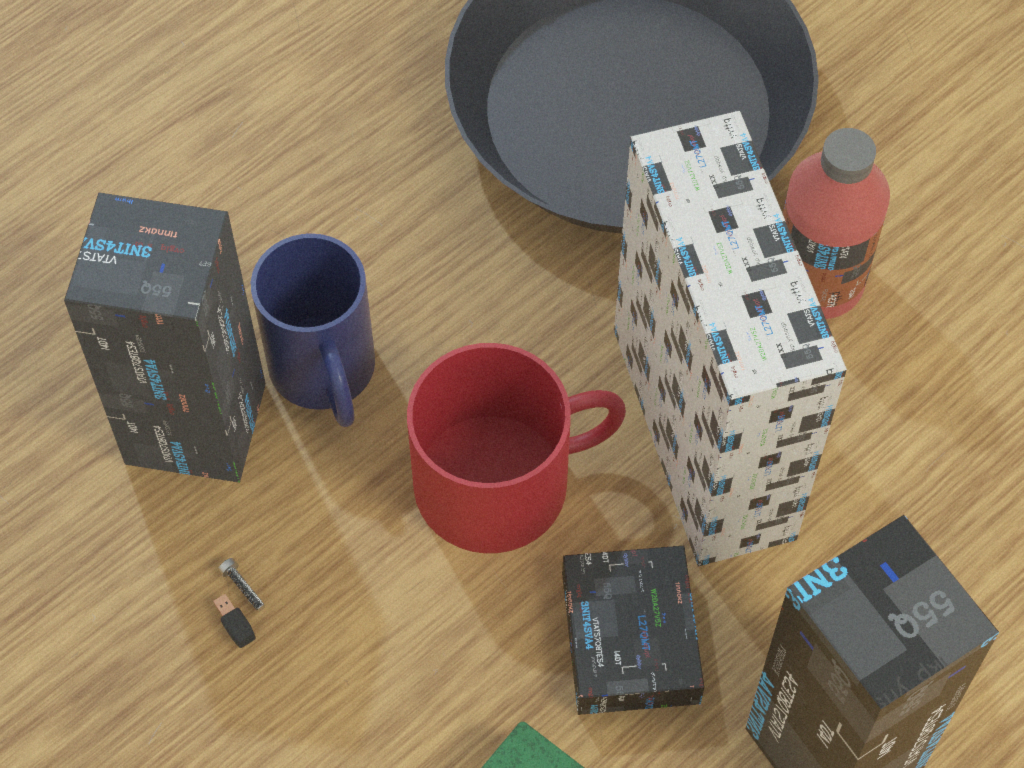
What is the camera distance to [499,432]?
1.262 metres

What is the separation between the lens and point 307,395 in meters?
1.259

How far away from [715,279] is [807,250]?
0.187 metres

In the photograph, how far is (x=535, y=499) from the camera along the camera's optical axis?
118.2 cm

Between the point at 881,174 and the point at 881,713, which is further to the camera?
the point at 881,174

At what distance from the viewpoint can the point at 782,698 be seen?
1089 mm

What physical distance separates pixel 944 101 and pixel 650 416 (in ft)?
1.044

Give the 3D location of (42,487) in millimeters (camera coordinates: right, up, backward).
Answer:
(-281, -62, -1249)

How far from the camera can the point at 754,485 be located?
1143 mm

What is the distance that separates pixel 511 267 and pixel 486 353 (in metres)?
0.137

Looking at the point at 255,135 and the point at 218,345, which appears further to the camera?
the point at 255,135

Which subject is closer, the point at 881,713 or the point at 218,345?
the point at 881,713

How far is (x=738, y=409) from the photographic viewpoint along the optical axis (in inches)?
41.43

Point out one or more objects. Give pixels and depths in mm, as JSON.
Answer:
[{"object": "bolt", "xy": [240, 582], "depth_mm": 1211}]

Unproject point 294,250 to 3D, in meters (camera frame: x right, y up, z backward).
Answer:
(-0.128, 0.079, -1.229)

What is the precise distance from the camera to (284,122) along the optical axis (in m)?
1.375

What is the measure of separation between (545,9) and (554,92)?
0.066 m

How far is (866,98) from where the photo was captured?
138.5 cm
